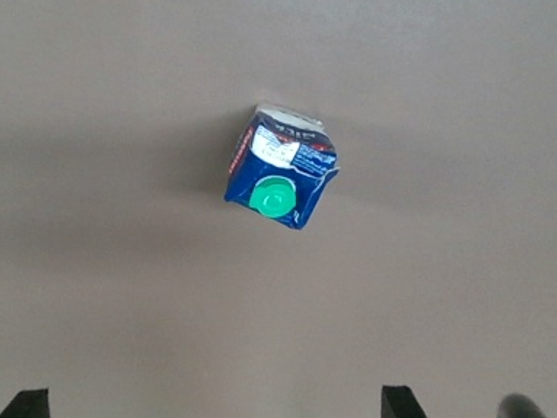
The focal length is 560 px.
### From the viewpoint of this shot, is the point at (379, 394) under 150 centimeters away? Format: JSON
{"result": true}

### Work out which of the point at (235, 196) and the point at (261, 235) is closer to the camera. Format: JSON
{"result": "point at (235, 196)"}

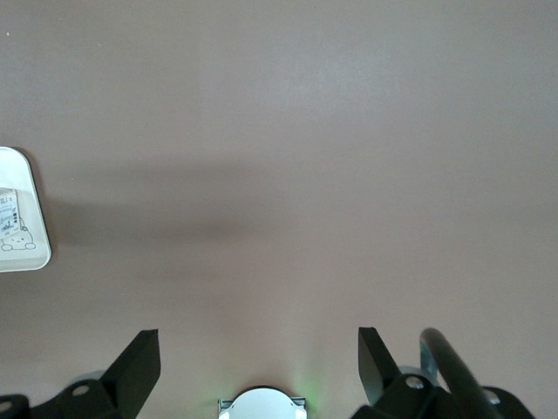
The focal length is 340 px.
### From the viewpoint of this shot, is the point at (441, 227) under 100 centimeters away? Format: JSON
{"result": true}

